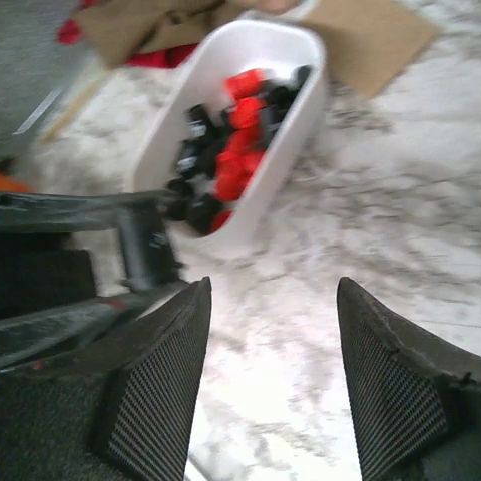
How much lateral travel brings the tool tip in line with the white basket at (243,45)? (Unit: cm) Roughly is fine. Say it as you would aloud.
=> Four centimetres to the left
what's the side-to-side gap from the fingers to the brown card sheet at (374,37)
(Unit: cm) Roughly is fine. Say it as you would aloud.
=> Eleven centimetres to the right
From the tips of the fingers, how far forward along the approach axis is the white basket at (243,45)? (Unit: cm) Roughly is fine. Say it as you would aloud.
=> Thirty-nine centimetres
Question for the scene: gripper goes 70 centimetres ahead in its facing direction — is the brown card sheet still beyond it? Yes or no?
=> No
